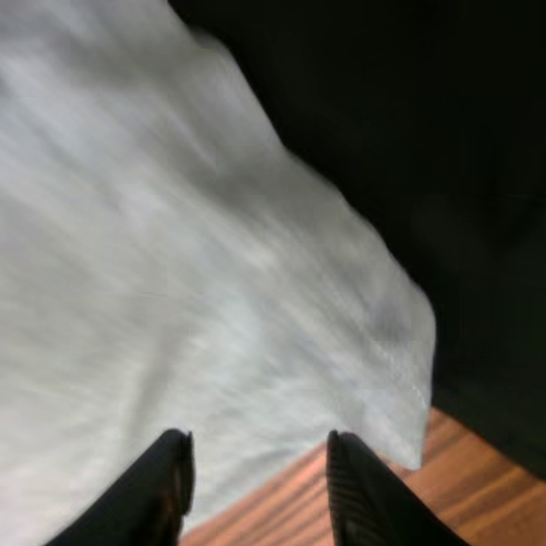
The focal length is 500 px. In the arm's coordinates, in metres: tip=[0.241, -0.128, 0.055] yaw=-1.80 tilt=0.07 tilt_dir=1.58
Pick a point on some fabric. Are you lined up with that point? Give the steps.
Fabric: at (79, 279)
Where the gripper would land: (273, 300)
Offset right in the image ≈ -0.062 m
Offset up in the image ≈ 0.004 m
Image right, in the arm's axes = (cos(yaw), sin(yaw)) = (cos(-1.80), sin(-1.80)) = (-0.227, -0.974)
Image up, in the arm's axes = (-sin(yaw), cos(yaw)) = (0.974, -0.227)
Move = offset right × image right + offset up × image up = -0.062 × (-0.227, -0.974) + 0.004 × (0.974, -0.227) = (0.018, 0.059) m
Target = tip + move = (0.241, -0.128) + (0.018, 0.059) = (0.259, -0.069) m
Distance to move = √(0.018² + 0.059²) = 0.062 m
Lined up (within 0.02 m)? 0.062 ≥ 0.02, so no
